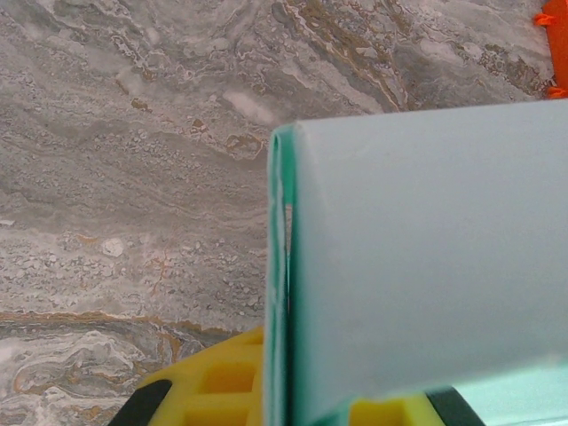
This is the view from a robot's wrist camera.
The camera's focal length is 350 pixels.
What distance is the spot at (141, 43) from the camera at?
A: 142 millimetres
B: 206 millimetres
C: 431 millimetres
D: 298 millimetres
B
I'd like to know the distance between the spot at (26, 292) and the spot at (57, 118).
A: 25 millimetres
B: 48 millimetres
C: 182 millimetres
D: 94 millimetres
D
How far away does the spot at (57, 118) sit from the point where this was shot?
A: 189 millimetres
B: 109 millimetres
A
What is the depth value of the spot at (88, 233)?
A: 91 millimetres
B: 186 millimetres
B
